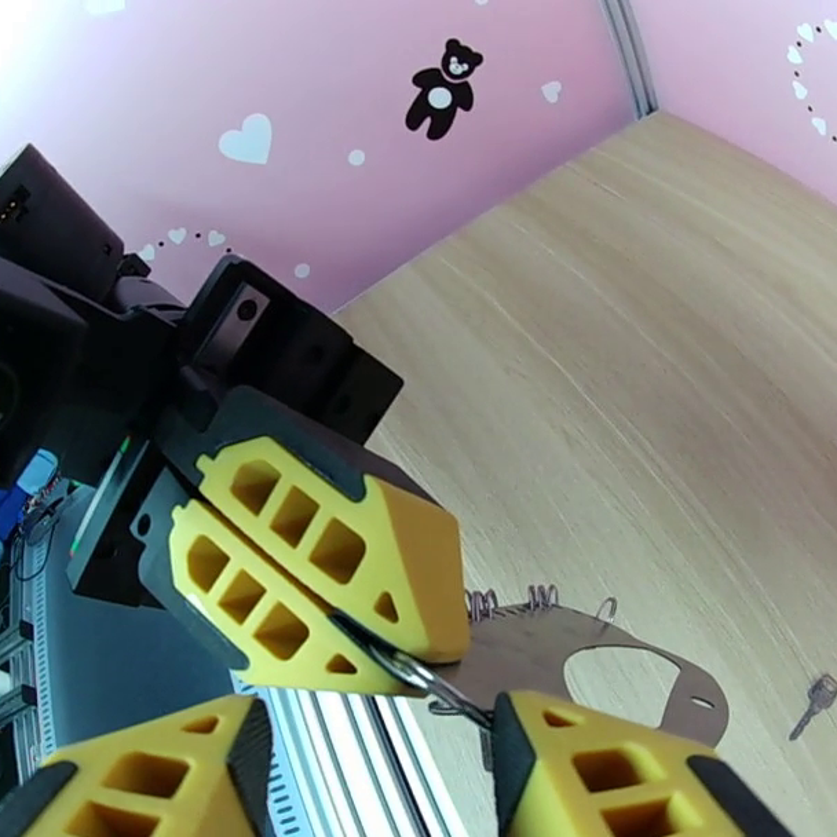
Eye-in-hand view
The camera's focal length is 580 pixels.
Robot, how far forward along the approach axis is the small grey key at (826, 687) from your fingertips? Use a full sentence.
Along the tool axis, the small grey key at (826, 687) sits beyond the tool tip by 4.2 inches.
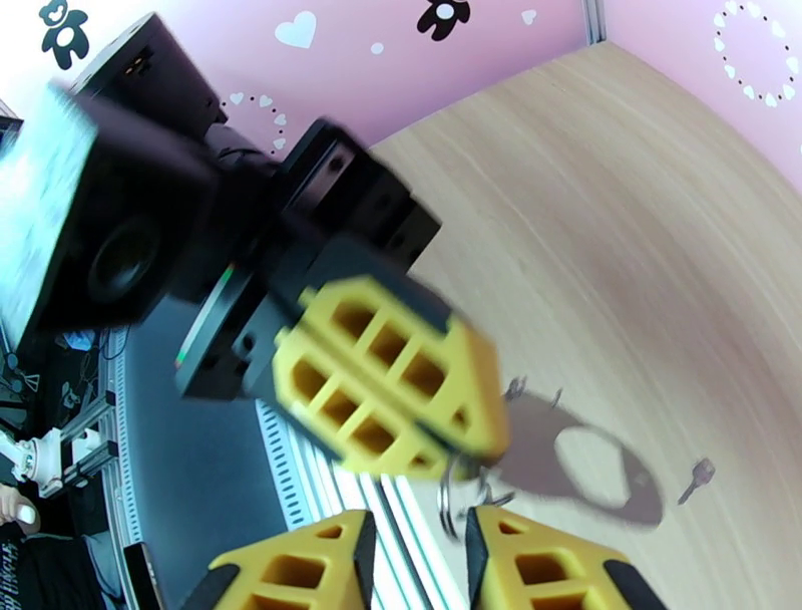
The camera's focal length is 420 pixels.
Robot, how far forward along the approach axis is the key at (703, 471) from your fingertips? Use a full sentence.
Along the tool axis, the key at (703, 471) sits beyond the tool tip by 6.3 inches.
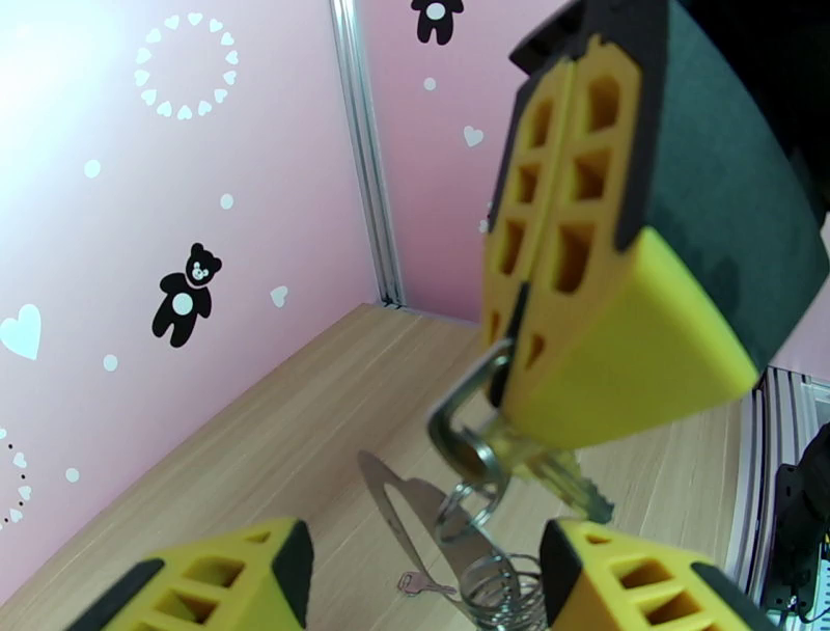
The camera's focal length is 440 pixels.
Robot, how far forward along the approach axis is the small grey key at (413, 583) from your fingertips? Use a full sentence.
Along the tool axis, the small grey key at (413, 583) sits beyond the tool tip by 5.7 inches.
